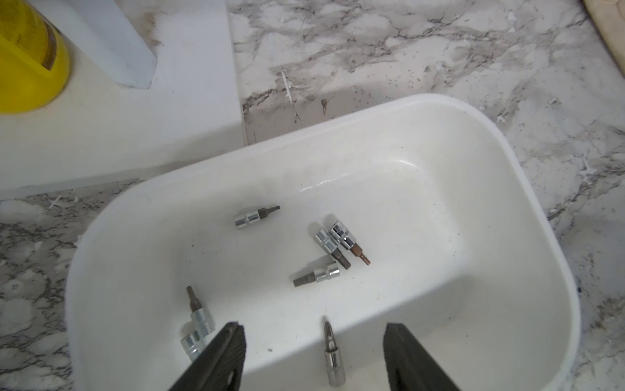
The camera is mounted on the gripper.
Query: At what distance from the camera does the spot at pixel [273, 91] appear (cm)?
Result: 20.9 cm
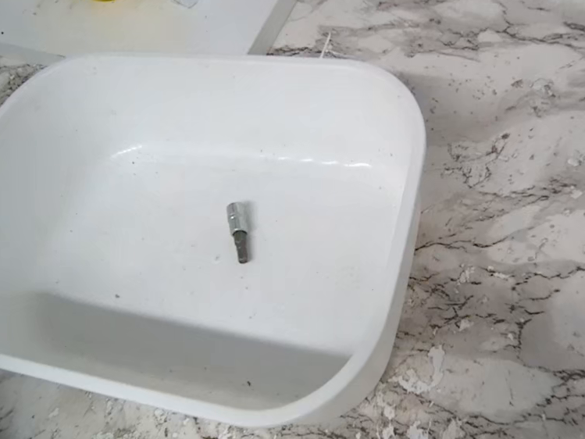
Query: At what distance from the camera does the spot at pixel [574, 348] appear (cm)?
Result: 21.9 cm
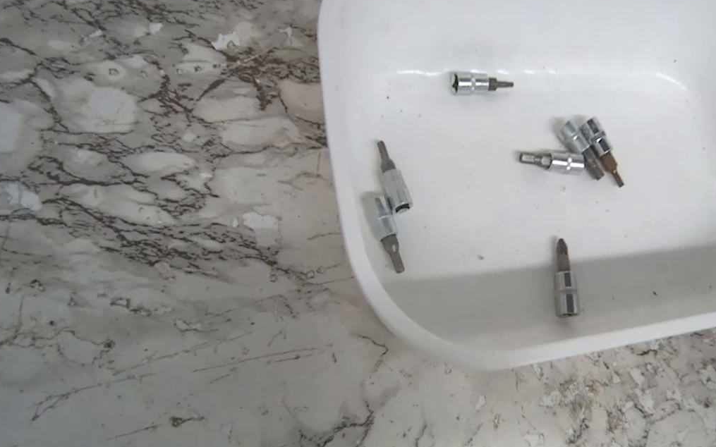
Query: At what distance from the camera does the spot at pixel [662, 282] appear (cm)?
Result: 22.7 cm
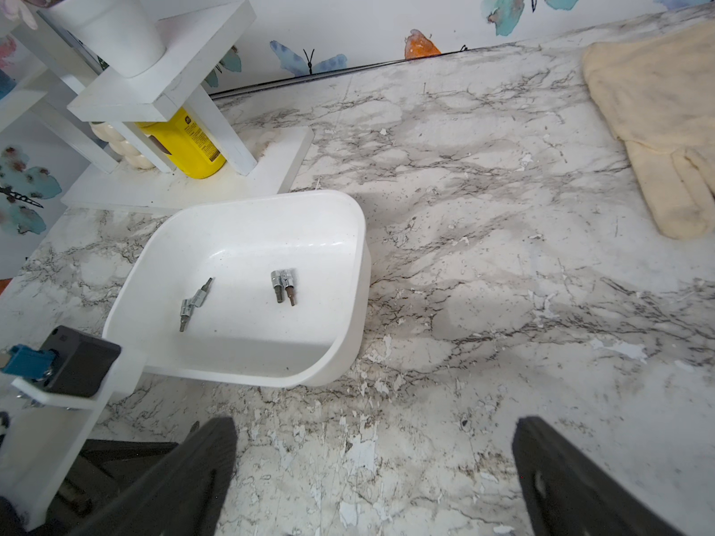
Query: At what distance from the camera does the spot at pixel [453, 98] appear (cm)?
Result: 38.4 cm
